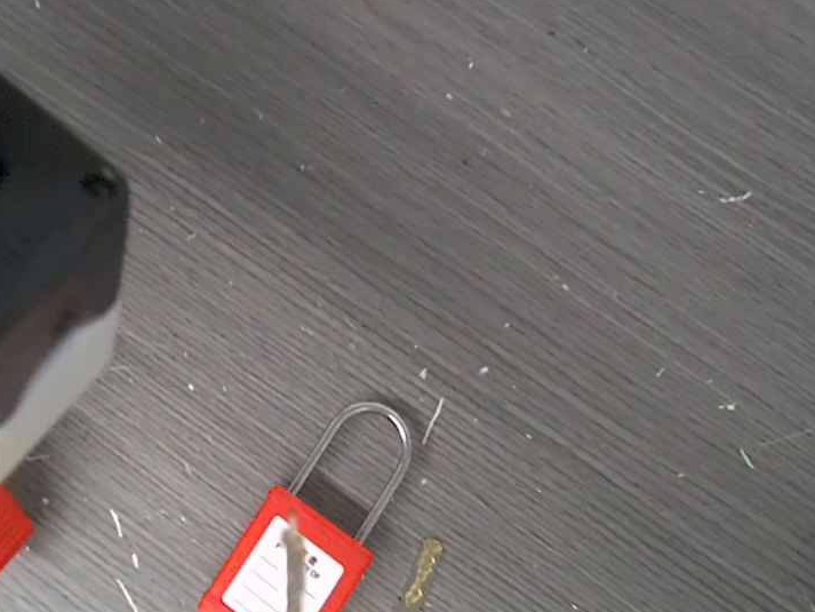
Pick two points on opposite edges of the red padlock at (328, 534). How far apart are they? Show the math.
True size ≈ 3.8 cm
Edge pixels: (267, 495), (371, 562)
Size in pixels = √((371 − 267)² + (562 − 495)²) = 124 px
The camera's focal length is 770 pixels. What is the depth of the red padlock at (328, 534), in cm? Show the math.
Distance from the camera = focal length × true size ÷ size in pixels = 770 × 3.8 ÷ 124 = 23.6 cm
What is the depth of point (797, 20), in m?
0.291
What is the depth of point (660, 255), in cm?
27.8
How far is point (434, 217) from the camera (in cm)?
27.9
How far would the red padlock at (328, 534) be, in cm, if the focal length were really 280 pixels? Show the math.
Distance from the camera = focal length × true size ÷ size in pixels = 280 × 3.8 ÷ 124 = 8.6 cm
